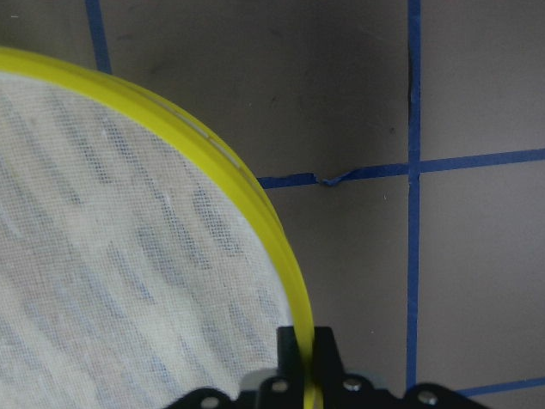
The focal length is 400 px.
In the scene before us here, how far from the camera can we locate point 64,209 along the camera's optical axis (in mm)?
161

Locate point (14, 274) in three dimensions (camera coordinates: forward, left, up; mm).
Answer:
(166, 107, -29)

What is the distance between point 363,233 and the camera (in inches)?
13.71

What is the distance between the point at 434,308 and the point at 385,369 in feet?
0.251

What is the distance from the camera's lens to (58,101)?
0.145 meters

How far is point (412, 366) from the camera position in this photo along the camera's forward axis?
0.390 meters

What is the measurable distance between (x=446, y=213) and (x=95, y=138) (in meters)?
0.297

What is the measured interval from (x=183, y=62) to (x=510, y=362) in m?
0.415

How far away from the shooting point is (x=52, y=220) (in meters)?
0.162

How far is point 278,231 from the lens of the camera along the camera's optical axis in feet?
0.335

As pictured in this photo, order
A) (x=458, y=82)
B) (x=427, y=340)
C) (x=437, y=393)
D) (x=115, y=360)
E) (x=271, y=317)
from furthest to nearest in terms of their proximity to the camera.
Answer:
(x=427, y=340), (x=458, y=82), (x=115, y=360), (x=271, y=317), (x=437, y=393)

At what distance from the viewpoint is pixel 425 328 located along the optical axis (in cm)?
37.9

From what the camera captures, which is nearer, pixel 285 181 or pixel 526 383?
pixel 285 181

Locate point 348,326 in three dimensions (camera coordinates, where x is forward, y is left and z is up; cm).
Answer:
(37.2, -7.1, -11.3)

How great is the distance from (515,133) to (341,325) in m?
0.225

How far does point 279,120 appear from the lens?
12.50 inches

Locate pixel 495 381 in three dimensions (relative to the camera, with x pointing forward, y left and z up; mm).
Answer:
(402, -226, -179)

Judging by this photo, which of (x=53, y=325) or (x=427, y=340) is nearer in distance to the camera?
(x=53, y=325)

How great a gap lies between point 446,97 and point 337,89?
0.295 ft

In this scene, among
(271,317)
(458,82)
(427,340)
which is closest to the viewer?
(271,317)

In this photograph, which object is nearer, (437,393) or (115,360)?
(437,393)

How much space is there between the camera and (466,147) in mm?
334

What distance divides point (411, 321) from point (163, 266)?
0.946 feet
